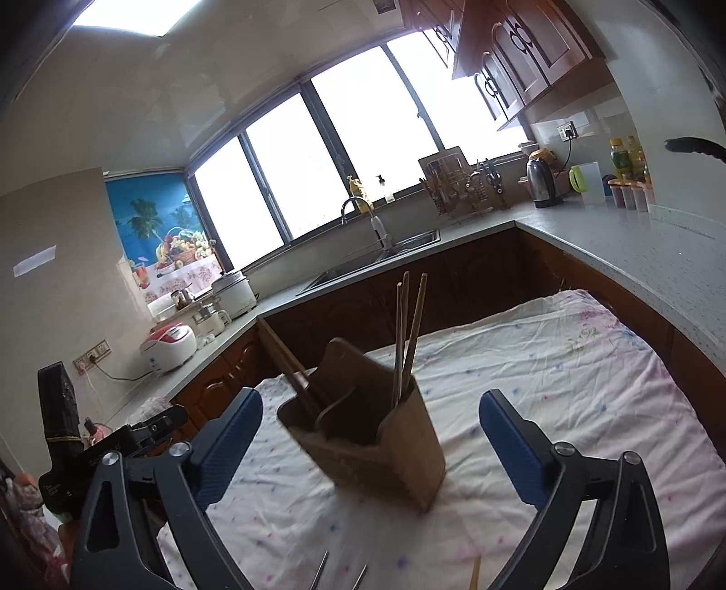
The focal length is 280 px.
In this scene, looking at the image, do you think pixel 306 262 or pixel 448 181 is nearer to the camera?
pixel 448 181

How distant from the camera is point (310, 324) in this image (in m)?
1.445

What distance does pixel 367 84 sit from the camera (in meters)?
1.432

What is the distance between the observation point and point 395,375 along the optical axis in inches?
9.12

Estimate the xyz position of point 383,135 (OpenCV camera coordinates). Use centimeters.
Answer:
(10.3, -115.3, 158.1)

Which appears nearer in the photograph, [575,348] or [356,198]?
[575,348]

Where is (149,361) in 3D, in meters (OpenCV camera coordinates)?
(-1.136, 0.263, 1.101)

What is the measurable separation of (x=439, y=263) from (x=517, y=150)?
109.0 cm

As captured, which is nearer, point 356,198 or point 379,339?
point 379,339

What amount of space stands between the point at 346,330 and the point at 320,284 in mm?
305

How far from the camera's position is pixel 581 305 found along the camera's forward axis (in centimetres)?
38.3

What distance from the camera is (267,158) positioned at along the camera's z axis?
1783mm

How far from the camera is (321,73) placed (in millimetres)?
1431

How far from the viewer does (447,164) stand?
138.3 centimetres

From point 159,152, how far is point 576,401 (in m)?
2.485

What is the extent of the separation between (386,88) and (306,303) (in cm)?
151.2

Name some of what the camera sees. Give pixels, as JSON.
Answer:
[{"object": "utensils", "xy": [359, 578]}]

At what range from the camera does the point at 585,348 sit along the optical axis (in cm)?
30.9
